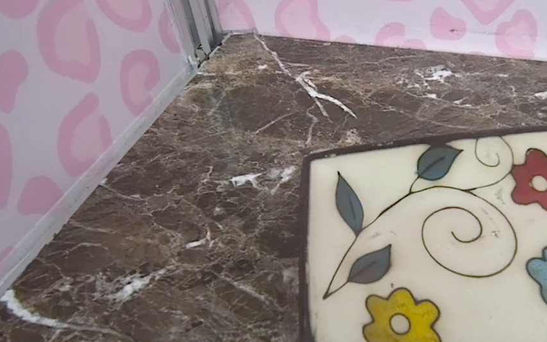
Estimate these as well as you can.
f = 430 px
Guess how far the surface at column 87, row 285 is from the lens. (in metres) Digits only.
0.265
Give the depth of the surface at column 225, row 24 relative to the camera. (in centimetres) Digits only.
51.1
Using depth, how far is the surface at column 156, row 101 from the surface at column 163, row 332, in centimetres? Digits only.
28.6
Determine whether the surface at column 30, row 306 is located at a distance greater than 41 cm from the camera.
nope
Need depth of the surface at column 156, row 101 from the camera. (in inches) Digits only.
18.8
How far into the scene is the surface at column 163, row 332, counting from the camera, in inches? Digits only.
9.2
